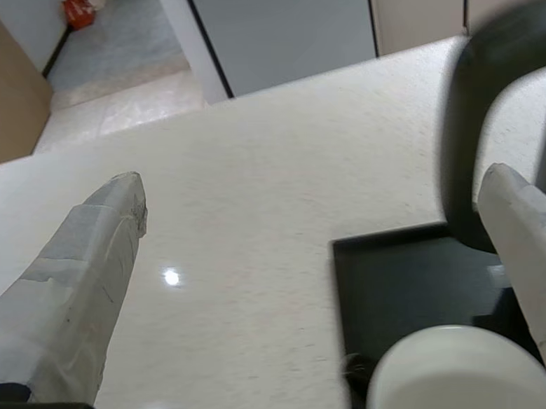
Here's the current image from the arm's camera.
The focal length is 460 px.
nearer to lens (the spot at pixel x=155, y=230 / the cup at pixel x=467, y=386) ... The cup at pixel x=467, y=386
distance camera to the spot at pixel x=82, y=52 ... 342.1 centimeters
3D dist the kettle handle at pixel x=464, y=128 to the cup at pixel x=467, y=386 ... 12.8 centimeters
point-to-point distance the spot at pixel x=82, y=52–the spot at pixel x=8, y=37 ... 73.4 centimeters
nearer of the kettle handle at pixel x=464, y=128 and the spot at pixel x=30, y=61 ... The kettle handle at pixel x=464, y=128
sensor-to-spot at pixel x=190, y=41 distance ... 154.1 centimeters
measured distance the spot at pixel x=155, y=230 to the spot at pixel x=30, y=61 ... 290.2 centimeters
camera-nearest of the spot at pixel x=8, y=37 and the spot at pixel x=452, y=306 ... The spot at pixel x=452, y=306
